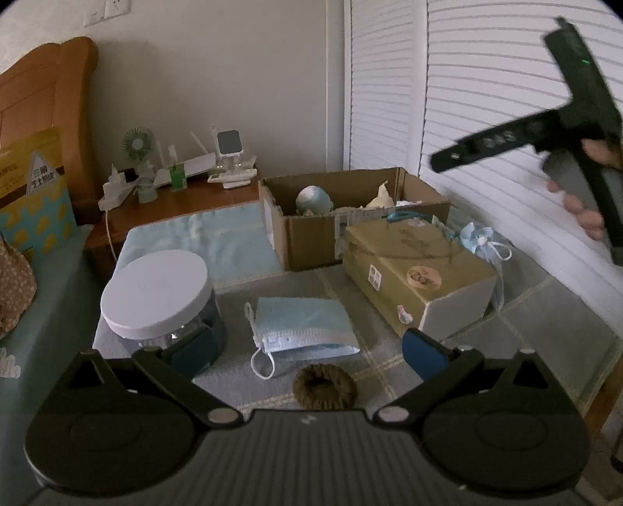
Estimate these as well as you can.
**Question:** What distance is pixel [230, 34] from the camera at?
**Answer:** 0.700 m

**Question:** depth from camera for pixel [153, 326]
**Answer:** 0.173 m

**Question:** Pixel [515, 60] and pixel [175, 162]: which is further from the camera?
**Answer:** Pixel [175, 162]

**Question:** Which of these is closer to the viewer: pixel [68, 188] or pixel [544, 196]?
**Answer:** Pixel [544, 196]

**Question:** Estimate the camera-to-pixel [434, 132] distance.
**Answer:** 0.505 m

